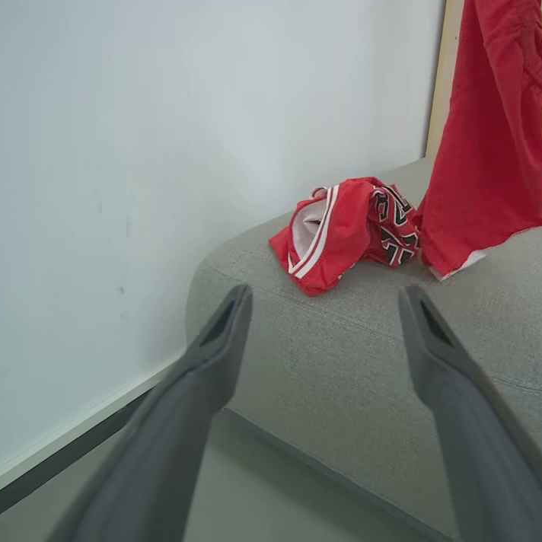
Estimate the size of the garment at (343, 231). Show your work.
True span ≈ 18.4 cm
Edge pixels: (277, 256), (411, 207)
Span in the image = √((411 - 277)² + (256 - 207)²) = 143 px
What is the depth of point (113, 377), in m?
0.636
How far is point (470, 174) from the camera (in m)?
0.404
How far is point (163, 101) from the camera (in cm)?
57.3
